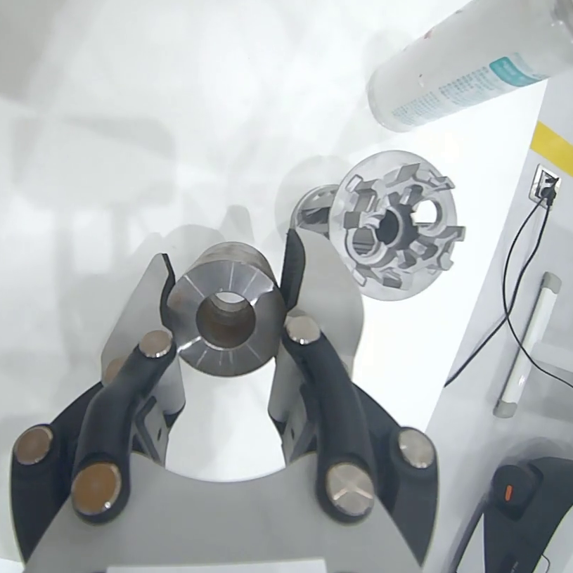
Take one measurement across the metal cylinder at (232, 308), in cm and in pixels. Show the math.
Physical span ≈ 3.4 cm
Edges: (172, 323), (281, 296)
Span in pixels = √((281 - 172)² + (323 - 296)²) = 112 px
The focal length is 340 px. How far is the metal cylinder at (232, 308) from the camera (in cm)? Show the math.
Depth = focal length × physical span / span in pixels = 340 × 3.4 / 112 = 10.3 cm
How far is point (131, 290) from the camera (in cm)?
16.2
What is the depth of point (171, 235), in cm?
16.4
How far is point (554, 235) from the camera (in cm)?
101.6
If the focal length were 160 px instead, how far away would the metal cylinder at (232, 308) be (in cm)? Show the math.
Depth = focal length × physical span / span in pixels = 160 × 3.4 / 112 = 4.9 cm
